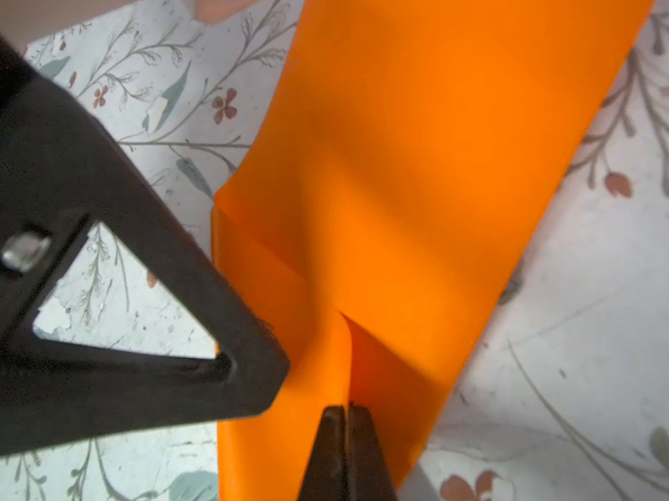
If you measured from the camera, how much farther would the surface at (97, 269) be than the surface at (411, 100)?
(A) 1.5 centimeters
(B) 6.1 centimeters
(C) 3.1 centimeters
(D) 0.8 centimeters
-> (B) 6.1 centimeters
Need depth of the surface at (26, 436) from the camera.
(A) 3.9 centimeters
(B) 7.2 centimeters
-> (B) 7.2 centimeters
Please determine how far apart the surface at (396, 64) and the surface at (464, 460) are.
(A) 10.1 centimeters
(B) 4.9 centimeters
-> (A) 10.1 centimeters
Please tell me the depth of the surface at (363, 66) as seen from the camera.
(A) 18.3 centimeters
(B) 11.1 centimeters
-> (B) 11.1 centimeters
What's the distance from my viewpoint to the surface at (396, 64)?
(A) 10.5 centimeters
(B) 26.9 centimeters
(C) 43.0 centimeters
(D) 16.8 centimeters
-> (A) 10.5 centimeters
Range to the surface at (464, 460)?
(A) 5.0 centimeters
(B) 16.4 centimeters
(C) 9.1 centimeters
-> (C) 9.1 centimeters
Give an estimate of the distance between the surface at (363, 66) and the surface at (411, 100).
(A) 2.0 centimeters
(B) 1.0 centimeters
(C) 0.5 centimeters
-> (A) 2.0 centimeters
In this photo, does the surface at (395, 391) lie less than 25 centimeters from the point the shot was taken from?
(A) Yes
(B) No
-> (A) Yes
